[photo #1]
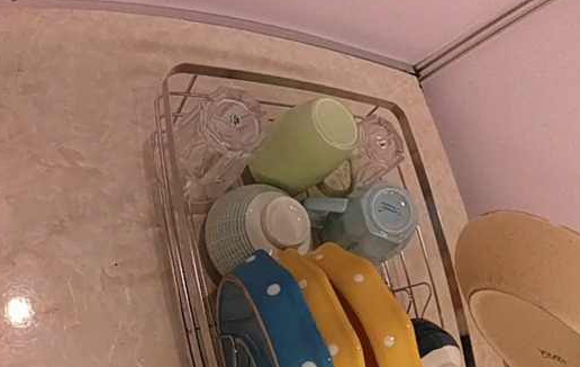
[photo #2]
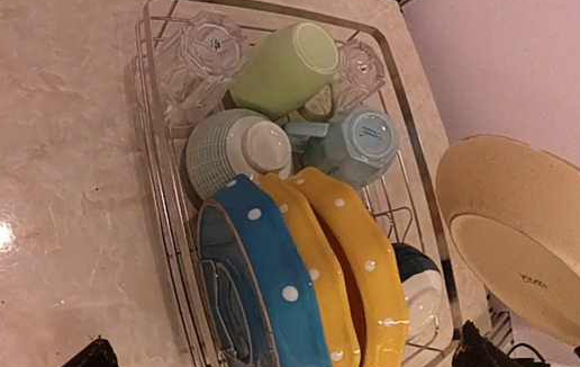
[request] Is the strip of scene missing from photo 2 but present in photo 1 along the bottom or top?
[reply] Top
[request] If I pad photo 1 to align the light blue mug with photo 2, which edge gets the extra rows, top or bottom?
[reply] Bottom
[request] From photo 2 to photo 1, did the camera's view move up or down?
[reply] Up
